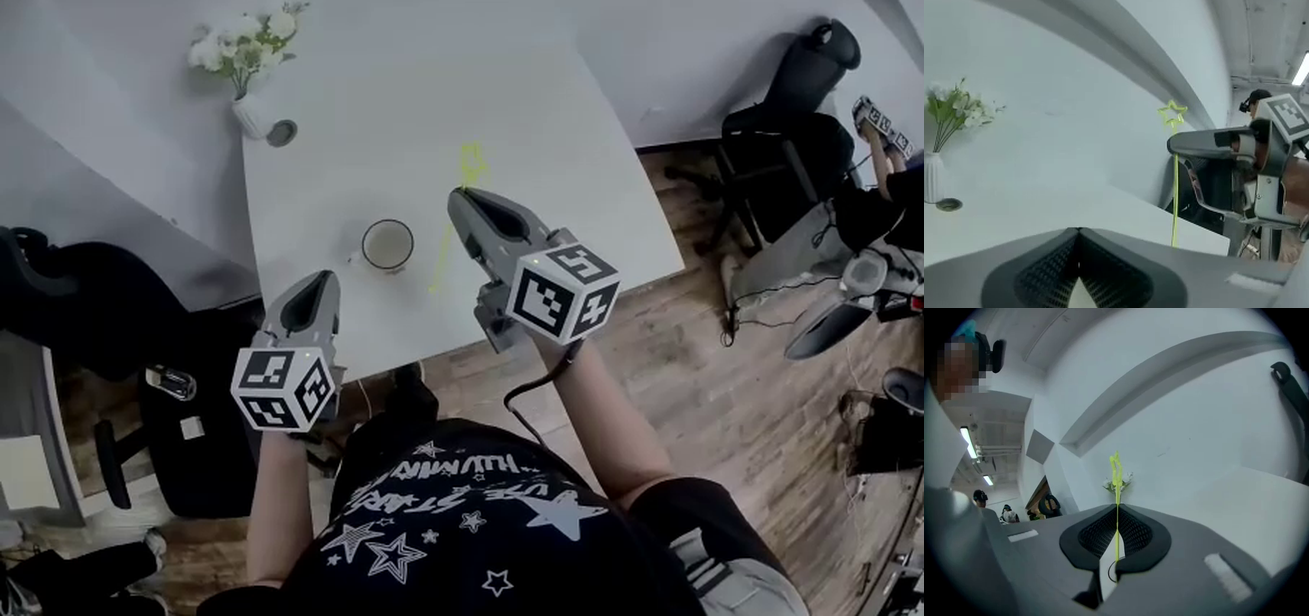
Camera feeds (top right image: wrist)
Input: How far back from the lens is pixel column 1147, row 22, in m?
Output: 0.630 m.
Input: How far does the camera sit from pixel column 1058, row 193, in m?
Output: 0.593 m.
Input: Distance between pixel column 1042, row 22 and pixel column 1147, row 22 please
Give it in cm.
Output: 44.9 cm.
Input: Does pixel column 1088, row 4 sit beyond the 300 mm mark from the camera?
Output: Yes.
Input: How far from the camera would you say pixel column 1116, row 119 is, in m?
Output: 0.842 m.
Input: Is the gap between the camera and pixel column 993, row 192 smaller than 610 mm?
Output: Yes.
